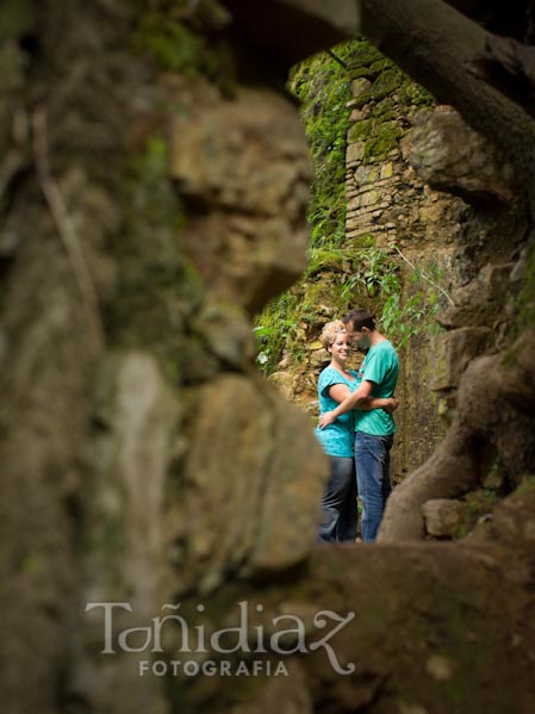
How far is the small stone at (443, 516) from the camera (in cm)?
318.2
